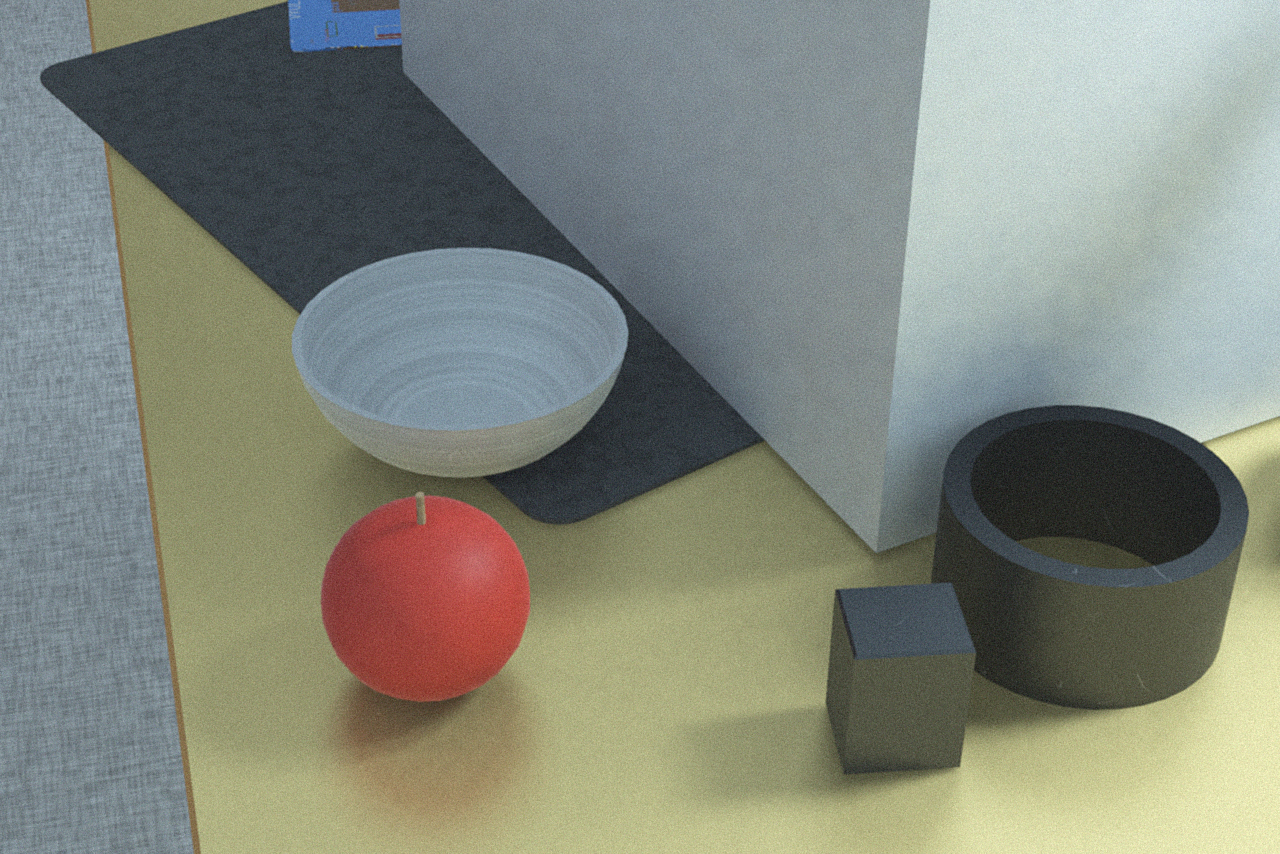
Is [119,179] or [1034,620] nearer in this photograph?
[1034,620]

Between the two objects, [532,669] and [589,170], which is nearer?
[532,669]

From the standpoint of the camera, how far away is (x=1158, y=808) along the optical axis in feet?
1.99

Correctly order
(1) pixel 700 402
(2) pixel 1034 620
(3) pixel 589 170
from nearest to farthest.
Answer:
(2) pixel 1034 620 < (1) pixel 700 402 < (3) pixel 589 170

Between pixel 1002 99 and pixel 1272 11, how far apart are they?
0.10m

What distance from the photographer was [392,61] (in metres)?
0.99

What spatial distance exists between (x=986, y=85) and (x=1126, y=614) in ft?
0.52

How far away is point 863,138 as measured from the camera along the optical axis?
0.63 meters

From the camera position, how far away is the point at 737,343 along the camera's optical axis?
746 mm

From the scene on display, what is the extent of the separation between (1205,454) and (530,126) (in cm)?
32.6

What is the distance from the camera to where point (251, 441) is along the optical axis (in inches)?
29.39

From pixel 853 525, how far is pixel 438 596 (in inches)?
6.49

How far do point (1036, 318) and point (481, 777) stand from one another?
0.23m

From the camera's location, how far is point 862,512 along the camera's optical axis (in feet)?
2.29

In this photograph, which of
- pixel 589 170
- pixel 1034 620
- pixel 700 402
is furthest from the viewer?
pixel 589 170

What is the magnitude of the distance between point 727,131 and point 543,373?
4.55 inches

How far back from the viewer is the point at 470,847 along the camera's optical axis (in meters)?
0.59

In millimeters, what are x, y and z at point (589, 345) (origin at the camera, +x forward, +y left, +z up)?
(752, 18, 29)

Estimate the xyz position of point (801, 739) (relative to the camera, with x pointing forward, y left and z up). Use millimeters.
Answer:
(627, -48, -93)

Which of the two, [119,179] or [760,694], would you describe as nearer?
[760,694]

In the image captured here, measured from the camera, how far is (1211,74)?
0.65m

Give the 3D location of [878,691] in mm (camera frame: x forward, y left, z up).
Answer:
(596, -67, -75)

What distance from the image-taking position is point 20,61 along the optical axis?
277.2 cm
